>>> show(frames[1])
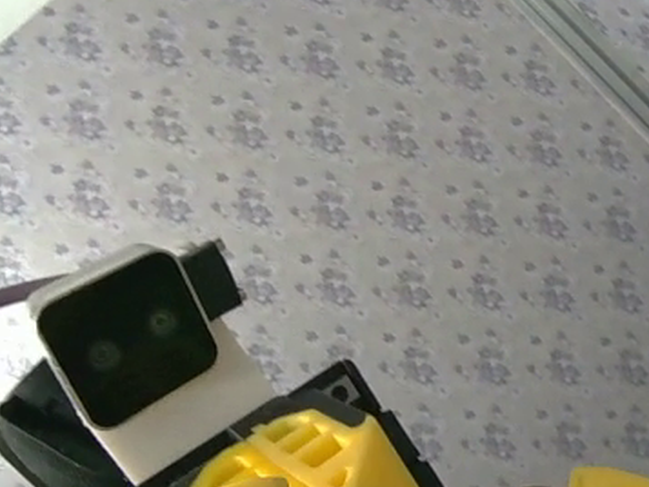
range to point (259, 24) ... 823 millimeters
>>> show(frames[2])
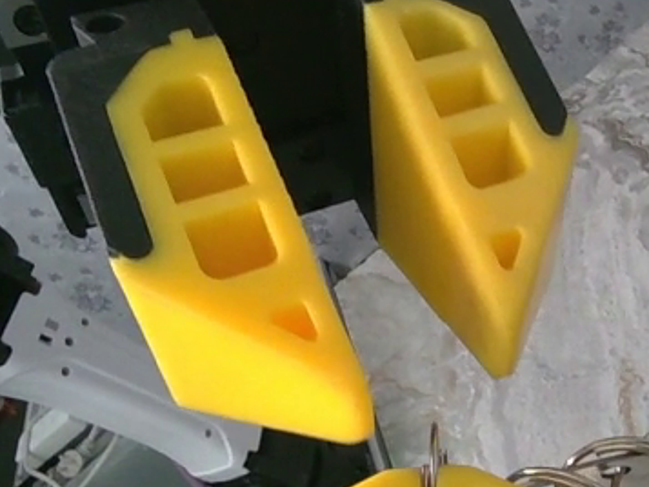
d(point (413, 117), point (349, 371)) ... 42 millimeters
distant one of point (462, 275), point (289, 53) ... point (289, 53)
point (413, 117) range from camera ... 111 millimeters
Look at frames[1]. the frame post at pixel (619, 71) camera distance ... 808 millimeters
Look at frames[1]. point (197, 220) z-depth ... 808 millimeters
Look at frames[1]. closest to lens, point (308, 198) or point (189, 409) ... point (189, 409)
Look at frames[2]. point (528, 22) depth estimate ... 744 millimeters
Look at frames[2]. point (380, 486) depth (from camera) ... 85 millimeters
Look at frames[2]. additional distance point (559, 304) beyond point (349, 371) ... 497 millimeters
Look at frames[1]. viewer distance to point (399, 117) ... 823 millimeters
